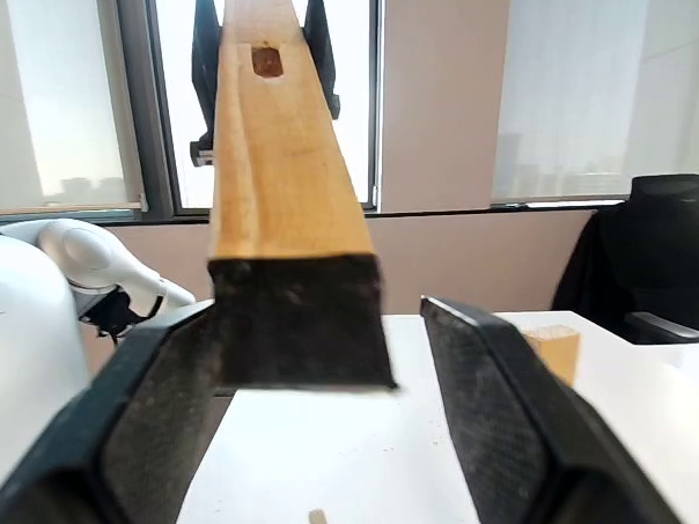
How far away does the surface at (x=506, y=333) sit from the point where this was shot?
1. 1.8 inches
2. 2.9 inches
2. 2.9 inches

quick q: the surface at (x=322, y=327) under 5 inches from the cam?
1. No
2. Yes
2. Yes

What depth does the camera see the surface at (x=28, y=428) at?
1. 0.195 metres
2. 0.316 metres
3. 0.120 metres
1. 0.195 metres

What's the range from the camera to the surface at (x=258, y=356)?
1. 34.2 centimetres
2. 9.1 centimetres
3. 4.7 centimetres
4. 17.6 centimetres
2. 9.1 centimetres

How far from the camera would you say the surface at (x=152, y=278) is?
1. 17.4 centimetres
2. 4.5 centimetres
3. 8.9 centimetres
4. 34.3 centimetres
4. 34.3 centimetres

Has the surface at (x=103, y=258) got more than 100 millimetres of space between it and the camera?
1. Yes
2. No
1. Yes

